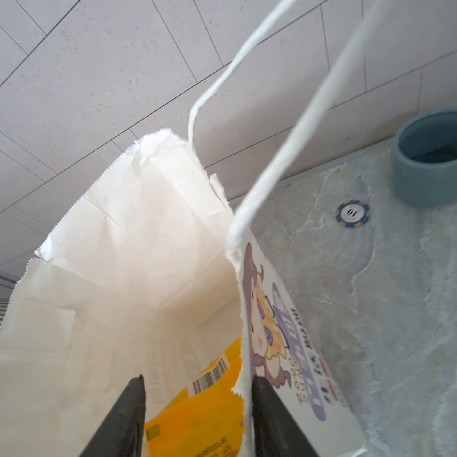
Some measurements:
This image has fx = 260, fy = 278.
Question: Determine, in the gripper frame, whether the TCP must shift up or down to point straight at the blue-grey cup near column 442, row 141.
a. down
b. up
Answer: b.

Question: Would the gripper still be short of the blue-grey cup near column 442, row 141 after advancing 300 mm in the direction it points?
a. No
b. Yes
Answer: a.

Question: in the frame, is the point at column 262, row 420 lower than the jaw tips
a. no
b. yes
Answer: b.

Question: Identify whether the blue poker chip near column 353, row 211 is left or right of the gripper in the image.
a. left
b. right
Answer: b.

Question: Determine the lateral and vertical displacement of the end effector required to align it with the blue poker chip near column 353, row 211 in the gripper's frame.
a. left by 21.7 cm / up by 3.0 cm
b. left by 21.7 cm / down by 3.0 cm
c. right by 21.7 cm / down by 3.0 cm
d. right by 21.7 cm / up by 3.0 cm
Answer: c.

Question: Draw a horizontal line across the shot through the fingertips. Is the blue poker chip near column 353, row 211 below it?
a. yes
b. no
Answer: b.

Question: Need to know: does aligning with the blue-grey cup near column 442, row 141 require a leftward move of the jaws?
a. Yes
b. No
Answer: b.

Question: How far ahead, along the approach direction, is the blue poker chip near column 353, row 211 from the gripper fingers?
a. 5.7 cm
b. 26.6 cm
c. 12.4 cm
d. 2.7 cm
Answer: b.

